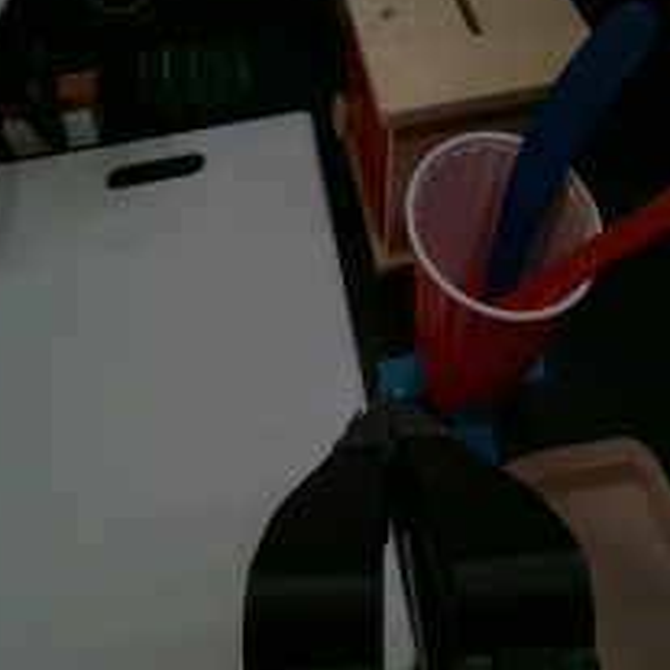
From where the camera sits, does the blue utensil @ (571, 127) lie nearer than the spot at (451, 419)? Yep
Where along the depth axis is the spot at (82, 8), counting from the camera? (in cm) Its depth is about 57.9 centimeters.
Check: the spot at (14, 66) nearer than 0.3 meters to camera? Nope
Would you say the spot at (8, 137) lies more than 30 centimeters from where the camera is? Yep
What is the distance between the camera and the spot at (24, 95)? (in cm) 40.2 centimeters, roughly.
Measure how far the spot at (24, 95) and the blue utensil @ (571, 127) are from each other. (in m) Somewhere around 0.389 meters.
